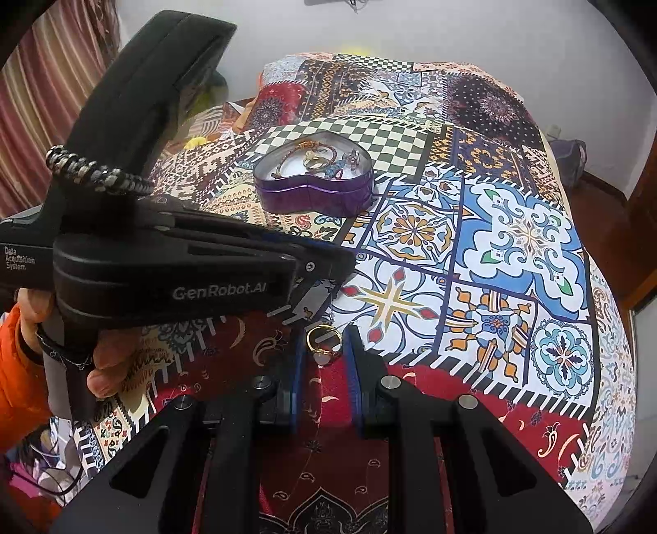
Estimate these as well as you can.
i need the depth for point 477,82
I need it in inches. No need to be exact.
about 16 inches
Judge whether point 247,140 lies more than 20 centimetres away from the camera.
yes
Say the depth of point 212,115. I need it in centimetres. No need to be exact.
about 90 centimetres
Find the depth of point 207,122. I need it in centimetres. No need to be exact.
about 90 centimetres
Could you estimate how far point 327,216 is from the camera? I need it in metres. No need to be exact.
about 0.20 metres
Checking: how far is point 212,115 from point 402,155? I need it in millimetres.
about 1049 millimetres
